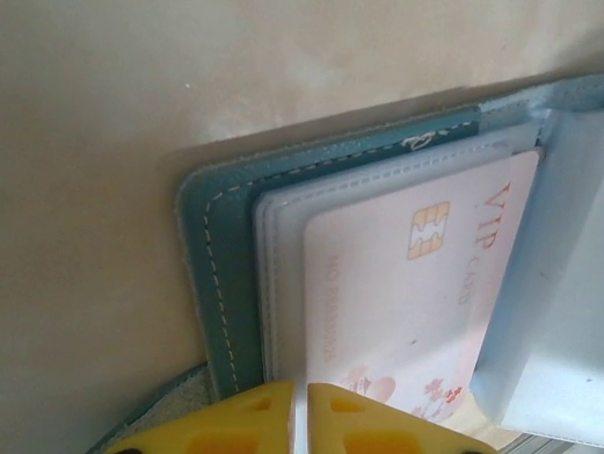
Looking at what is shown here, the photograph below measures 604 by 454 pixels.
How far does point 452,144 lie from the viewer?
8.5 cm

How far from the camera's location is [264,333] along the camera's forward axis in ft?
0.280

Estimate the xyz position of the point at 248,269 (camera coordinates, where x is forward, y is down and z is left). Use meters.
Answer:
(0.078, 0.007, 0.009)

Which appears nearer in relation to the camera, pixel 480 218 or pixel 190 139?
pixel 190 139

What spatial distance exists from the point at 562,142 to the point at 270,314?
72 millimetres

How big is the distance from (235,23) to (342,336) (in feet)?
0.198

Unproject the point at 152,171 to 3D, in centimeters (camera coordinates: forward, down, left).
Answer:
(6.4, -0.8, 2.1)

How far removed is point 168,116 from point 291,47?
0.020 metres

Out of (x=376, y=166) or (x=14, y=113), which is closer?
(x=14, y=113)

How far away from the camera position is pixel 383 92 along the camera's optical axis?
0.254 ft

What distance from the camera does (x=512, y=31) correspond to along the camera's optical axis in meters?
0.085

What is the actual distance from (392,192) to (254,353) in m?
0.041

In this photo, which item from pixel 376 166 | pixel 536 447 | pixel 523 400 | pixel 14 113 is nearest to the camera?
pixel 14 113

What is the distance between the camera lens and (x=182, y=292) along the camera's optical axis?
7.7 centimetres

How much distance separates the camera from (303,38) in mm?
66

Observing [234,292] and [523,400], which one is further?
[523,400]

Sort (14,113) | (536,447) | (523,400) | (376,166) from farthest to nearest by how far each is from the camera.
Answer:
(536,447), (523,400), (376,166), (14,113)

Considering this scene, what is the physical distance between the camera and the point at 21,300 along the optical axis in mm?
63

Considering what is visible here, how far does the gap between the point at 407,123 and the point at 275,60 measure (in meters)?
0.028

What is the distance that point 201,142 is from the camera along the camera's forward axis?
0.065 m

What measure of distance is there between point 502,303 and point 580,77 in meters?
0.058

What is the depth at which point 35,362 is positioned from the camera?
0.069 meters

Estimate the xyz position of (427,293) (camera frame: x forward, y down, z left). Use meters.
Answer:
(0.100, 0.014, -0.027)
